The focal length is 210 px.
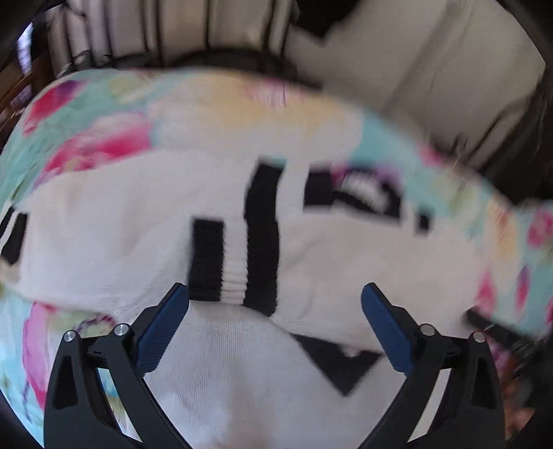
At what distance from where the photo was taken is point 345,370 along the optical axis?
0.132m

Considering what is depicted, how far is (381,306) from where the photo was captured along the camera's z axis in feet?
0.275

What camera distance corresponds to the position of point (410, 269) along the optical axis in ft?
0.596

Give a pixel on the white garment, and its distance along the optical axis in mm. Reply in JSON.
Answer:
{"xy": [138, 221], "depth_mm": 145}

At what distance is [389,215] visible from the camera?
0.196 meters

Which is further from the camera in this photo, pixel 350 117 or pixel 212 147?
pixel 350 117

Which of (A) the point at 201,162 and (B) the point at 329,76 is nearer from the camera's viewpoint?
(A) the point at 201,162

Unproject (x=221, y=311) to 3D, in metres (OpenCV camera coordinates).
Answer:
(-0.036, 0.058, 0.134)

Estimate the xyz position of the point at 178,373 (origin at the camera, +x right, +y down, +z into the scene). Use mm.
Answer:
(-64, 98, 107)

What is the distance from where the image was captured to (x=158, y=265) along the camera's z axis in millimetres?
136

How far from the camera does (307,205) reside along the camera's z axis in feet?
0.581

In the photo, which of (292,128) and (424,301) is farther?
(292,128)

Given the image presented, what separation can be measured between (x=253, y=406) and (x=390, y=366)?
121mm

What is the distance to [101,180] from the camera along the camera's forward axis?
15.0 centimetres

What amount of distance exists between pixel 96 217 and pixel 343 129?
11.20 inches

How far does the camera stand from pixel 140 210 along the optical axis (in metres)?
0.149

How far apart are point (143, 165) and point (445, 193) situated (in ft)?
1.248

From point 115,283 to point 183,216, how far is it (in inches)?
2.99
